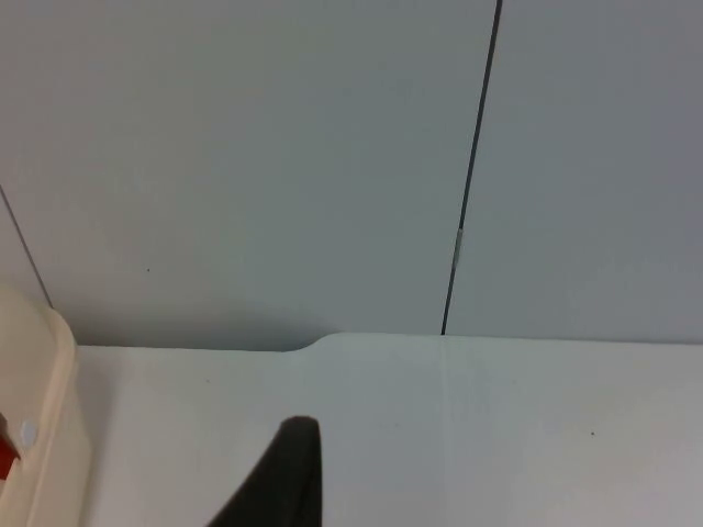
Q: Say which is nearer to the lens: pixel (442, 145) or pixel (250, 438).
A: pixel (442, 145)
Q: How far does the camera sit from pixel (270, 141) in centimeters?
A: 51.8 centimetres
Q: Range to pixel (57, 116) in centimeters?
A: 50.7 centimetres
Q: Checking: how far is pixel (250, 438) from pixel (442, 145) in centimeters?
A: 31.0 centimetres
Q: Pixel (673, 235) is how far from the camera in centimeters?
A: 58.1 centimetres
